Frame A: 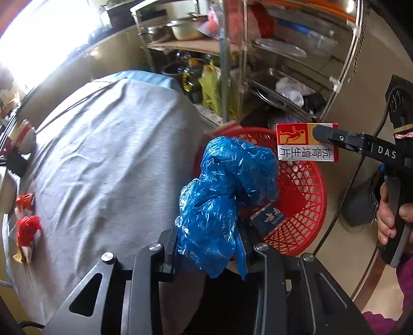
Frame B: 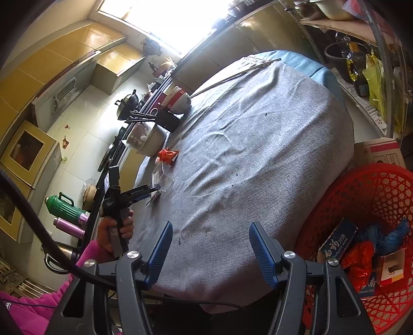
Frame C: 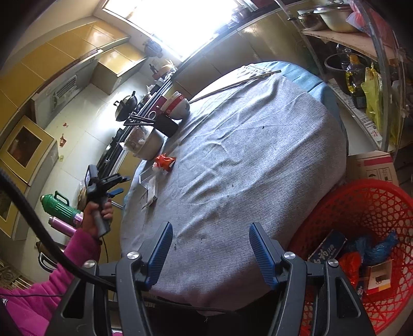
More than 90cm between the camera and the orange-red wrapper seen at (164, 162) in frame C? Nope
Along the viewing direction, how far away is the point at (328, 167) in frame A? Approximately 79.6cm
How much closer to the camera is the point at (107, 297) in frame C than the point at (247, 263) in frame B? 11.6cm
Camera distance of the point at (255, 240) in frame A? Approximately 8.6cm
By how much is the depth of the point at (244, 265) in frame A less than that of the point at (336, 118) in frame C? 10.2cm
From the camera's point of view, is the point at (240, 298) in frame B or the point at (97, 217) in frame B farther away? The point at (97, 217) in frame B
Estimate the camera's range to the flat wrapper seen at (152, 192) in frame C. Approximately 46.1cm
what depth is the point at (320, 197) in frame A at Approximately 21.9cm
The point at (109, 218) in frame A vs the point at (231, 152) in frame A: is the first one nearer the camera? Nope
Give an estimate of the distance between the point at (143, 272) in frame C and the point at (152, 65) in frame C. Approximately 236.5cm
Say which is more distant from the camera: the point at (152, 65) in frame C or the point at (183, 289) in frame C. The point at (152, 65) in frame C
